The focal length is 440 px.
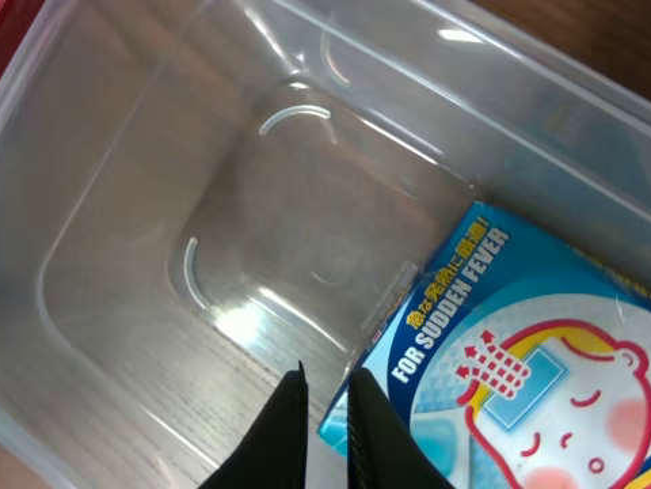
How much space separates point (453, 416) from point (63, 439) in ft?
0.59

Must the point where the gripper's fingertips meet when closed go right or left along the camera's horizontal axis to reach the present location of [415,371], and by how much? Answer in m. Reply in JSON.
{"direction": "right", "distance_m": 0.030}

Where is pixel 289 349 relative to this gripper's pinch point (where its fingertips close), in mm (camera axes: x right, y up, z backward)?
(-16, -11, -94)

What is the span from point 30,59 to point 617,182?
0.26m

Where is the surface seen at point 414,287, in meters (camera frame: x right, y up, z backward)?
(0.030, -0.014, -0.146)

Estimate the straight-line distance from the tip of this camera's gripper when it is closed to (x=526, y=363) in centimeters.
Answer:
8.0

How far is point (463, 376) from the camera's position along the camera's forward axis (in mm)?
145

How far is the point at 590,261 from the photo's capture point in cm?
14.0

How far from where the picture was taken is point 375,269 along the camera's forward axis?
0.601 feet

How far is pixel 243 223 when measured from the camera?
0.629 feet

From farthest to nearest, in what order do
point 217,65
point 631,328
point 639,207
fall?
1. point 217,65
2. point 639,207
3. point 631,328

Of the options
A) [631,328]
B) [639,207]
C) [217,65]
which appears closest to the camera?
[631,328]

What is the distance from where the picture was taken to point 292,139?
0.19 m

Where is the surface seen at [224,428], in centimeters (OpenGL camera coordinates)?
(-4.5, -8.1, -19.5)

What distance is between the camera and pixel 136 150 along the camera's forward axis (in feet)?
0.65

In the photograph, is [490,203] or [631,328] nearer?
[631,328]

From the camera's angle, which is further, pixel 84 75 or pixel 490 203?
pixel 84 75

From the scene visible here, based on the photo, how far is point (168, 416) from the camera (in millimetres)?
199

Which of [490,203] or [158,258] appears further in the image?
[158,258]

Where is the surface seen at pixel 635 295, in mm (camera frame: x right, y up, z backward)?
(98, -16, -137)

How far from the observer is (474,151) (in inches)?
6.96

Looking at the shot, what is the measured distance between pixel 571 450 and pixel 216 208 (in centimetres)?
16.0

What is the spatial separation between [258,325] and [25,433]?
129 millimetres

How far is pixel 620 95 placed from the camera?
16.8cm

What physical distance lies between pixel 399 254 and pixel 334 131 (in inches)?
2.30

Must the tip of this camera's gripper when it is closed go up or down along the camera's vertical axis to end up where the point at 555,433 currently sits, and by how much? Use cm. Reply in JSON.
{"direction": "down", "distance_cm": 2.6}

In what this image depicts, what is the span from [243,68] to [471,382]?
6.10 inches
